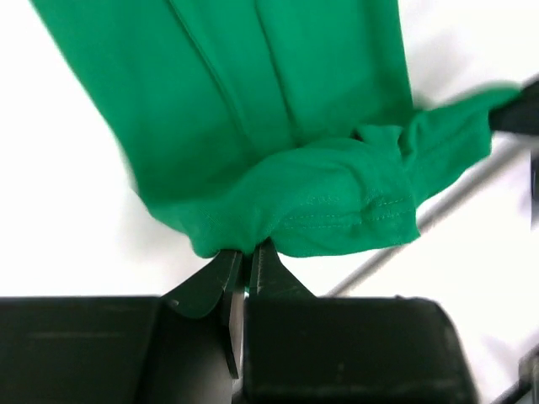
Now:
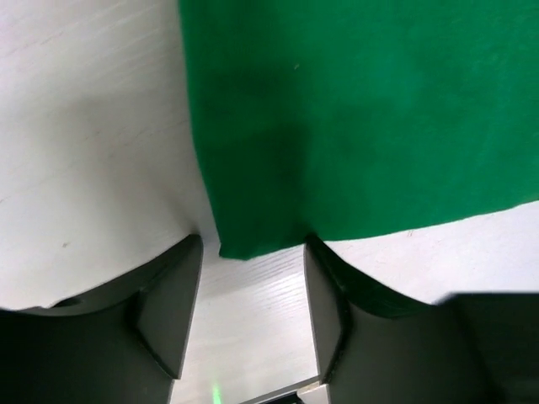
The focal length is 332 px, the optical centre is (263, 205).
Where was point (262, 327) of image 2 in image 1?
[159, 263]
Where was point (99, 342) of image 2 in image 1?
on the gripper
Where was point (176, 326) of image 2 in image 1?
on the gripper
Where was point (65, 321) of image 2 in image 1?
on the gripper
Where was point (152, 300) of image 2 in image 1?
on the gripper
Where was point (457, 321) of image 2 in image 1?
on the gripper
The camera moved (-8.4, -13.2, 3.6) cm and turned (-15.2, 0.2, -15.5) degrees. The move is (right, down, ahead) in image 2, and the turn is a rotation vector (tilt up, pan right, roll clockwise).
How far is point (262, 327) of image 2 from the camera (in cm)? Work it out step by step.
Same point in image 1: (159, 263)
Lens distortion: small
With the camera's turn undone = (159, 263) rotated by (15.2, -0.2, 15.5) degrees = (158, 145)
Parallax in y = 145 − 327 = -182 px
Pixels from centre = 145 − 205 = -60 px
Depth = (focal length × move down − pixels from centre × move ahead) ÷ parallax = (332 × (-13.2) − (-60) × 3.6) ÷ (-182) = (-4382.4 − (-216)) ÷ (-182) = -4166.4 ÷ (-182) = 22.9 cm
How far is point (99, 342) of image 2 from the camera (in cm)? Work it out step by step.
Same point in image 1: it moves with the camera, so can't triangulate
Depth ≈ 5.9 cm
